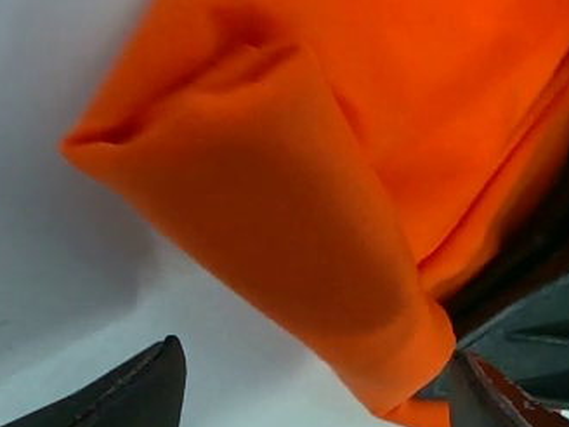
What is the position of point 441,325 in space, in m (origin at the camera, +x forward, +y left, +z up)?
(0.186, -0.044, -0.031)

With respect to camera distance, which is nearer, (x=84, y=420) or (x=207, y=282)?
(x=84, y=420)

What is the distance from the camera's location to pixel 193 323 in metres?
0.178

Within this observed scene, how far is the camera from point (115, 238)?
0.519ft

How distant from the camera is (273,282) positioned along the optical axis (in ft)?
0.510

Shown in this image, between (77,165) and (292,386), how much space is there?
103 millimetres

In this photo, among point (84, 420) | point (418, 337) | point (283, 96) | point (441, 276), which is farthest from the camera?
point (441, 276)

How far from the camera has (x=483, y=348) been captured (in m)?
0.201

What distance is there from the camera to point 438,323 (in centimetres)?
18.4

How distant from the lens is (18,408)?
15.8cm

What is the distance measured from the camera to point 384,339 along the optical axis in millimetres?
169

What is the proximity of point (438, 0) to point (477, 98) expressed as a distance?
31 millimetres

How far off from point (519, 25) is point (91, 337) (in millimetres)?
146

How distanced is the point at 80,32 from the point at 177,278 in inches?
2.43

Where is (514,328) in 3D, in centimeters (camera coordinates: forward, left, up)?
(20.2, -7.1, -3.5)

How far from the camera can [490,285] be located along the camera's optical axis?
8.26 inches

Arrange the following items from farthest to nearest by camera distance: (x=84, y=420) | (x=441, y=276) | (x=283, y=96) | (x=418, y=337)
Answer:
(x=441, y=276) > (x=418, y=337) > (x=283, y=96) > (x=84, y=420)

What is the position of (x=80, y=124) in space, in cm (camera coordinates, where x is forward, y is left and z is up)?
(14.3, 4.1, 1.8)

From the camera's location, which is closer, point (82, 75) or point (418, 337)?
point (82, 75)

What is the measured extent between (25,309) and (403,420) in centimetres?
11.8

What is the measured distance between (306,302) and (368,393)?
41 mm

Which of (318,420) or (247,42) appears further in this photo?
(318,420)

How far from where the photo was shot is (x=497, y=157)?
0.205m
